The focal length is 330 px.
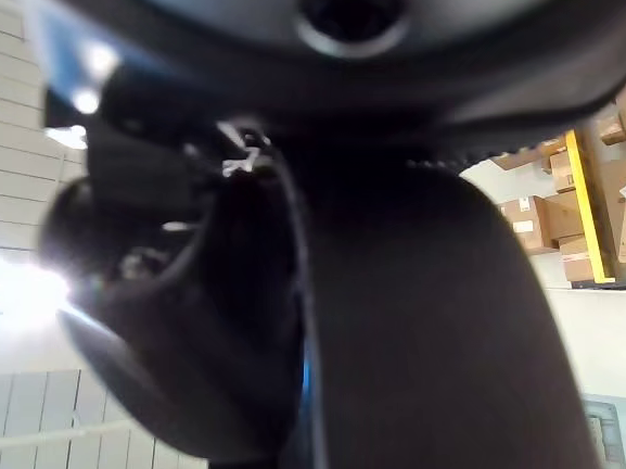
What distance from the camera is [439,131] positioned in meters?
0.060

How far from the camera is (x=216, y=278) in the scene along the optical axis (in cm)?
6.1

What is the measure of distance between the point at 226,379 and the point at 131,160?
0.044m

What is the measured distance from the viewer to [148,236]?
6.1 centimetres

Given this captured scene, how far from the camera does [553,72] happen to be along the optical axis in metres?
0.051

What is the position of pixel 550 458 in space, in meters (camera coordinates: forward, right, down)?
(0.044, 0.033, 0.031)

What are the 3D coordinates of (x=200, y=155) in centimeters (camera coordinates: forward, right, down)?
(6.1, -2.1, -1.4)

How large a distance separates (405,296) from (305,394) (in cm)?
3.2

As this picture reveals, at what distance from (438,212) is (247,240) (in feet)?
0.117

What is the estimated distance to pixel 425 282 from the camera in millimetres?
50

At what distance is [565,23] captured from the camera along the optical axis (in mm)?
47

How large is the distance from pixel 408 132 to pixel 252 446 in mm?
73

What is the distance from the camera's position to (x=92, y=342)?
0.200 feet

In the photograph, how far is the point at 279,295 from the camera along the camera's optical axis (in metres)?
0.066

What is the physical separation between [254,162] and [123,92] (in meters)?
0.024

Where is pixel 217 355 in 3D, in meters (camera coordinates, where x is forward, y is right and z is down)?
(0.063, -0.018, 0.023)

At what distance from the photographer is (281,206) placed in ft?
0.200

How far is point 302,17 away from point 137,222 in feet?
0.148
